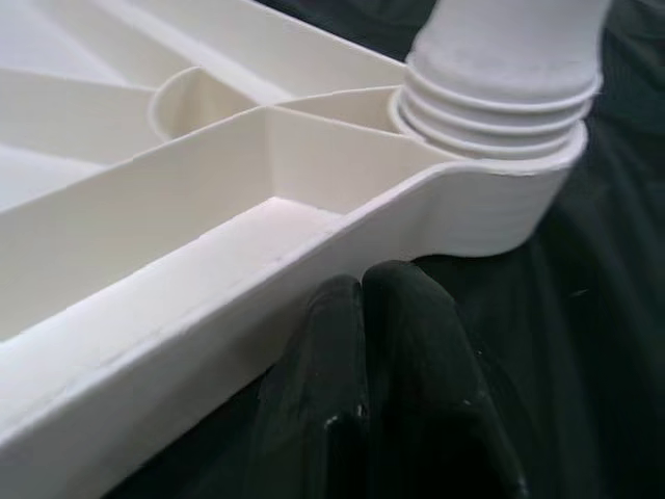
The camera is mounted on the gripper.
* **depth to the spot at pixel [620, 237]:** 5.4 in
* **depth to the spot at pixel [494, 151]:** 4.3 in
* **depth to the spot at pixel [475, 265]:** 5.2 in
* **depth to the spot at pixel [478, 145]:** 4.3 in
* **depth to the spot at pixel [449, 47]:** 4.1 in
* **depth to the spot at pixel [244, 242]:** 5.6 in
